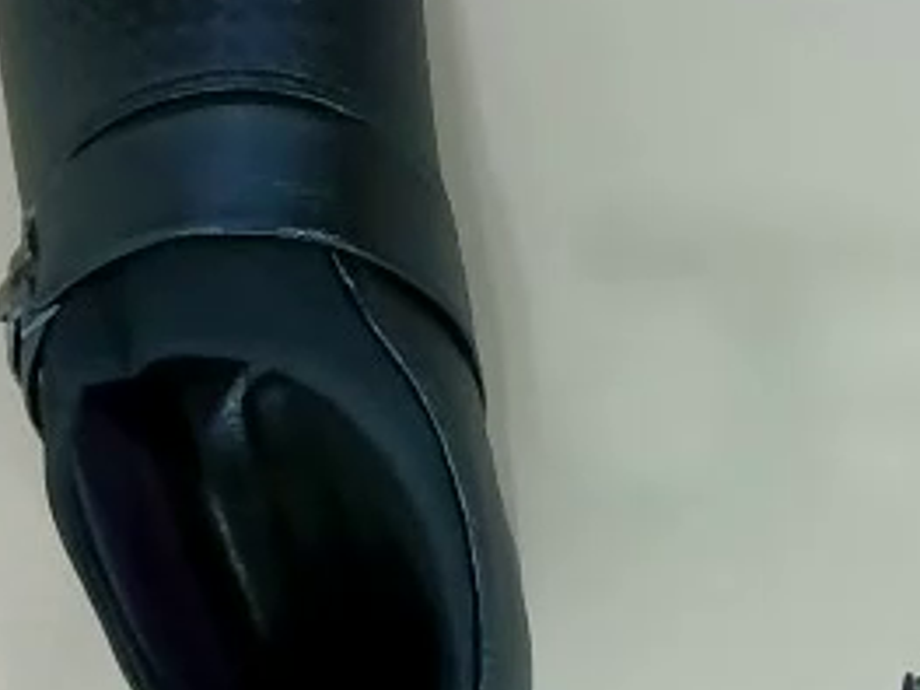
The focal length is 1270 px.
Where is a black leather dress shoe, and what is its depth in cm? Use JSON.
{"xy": [236, 285], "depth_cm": 17.2}
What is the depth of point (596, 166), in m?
0.266
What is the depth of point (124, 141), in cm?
18.3
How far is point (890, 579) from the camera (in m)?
0.291
